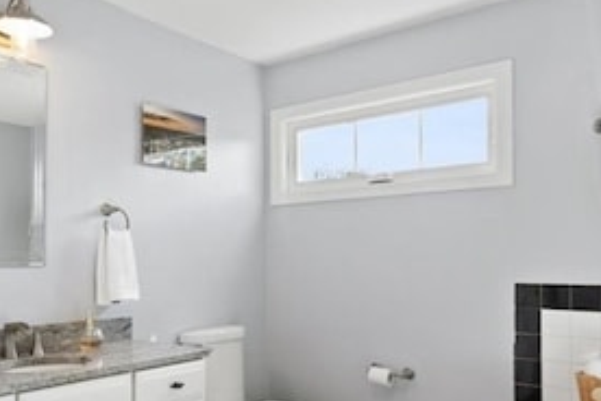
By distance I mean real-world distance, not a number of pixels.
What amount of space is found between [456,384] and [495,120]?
1188 mm

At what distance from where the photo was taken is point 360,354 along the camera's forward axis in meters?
3.21

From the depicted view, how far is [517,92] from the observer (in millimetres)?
2923

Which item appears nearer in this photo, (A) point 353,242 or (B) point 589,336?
(B) point 589,336

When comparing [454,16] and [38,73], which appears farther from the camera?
[454,16]

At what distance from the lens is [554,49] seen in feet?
9.38

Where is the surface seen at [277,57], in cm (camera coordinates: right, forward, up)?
(-15, 356, 77)

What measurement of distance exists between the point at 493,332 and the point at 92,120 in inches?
77.8

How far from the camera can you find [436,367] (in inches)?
118

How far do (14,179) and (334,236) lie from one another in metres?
1.67

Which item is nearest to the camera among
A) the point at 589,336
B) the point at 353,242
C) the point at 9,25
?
the point at 9,25

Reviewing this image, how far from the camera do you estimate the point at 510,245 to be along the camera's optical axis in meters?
2.89

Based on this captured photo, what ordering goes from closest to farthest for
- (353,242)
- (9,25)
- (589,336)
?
1. (9,25)
2. (589,336)
3. (353,242)

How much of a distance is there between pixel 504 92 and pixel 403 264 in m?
0.88

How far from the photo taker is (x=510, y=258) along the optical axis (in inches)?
114

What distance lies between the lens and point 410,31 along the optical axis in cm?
323

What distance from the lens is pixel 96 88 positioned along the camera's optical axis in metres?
2.65

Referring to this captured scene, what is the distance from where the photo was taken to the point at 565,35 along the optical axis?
284 cm

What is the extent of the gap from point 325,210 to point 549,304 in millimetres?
1159

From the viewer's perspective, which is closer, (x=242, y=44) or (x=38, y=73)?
(x=38, y=73)

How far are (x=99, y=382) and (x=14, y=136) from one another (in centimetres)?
101

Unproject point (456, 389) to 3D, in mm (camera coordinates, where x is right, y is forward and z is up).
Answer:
(689, 2933, -868)

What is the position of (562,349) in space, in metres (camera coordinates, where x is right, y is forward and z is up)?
(1.05, 2.72, -0.62)
